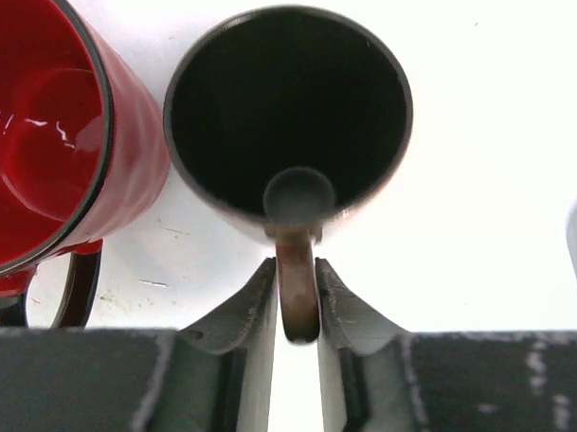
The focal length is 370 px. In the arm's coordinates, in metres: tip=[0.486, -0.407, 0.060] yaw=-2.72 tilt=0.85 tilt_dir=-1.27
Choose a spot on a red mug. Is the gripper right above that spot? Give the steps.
Red mug: pixel (81, 159)
Going straight down, the gripper lands at: (296, 268)
Offset right in the picture ≈ -0.096 m
Offset up in the picture ≈ 0.049 m
Picture right, in the arm's axes = (cos(yaw), sin(yaw)) = (cos(-2.72), sin(-2.72)) = (-0.912, -0.409)
Picture up, in the arm's axes = (-sin(yaw), cos(yaw)) = (0.409, -0.912)
Move = offset right · picture right + offset up · picture up = -0.096 · (-0.912, -0.409) + 0.049 · (0.409, -0.912) = (0.108, -0.005) m
Target = tip + move = (0.486, -0.407) + (0.108, -0.005) = (0.594, -0.412) m
Distance to move = √(0.108² + (-0.005)²) = 0.108 m
Lined up (within 0.02 m)? 0.108 ≥ 0.02, so no
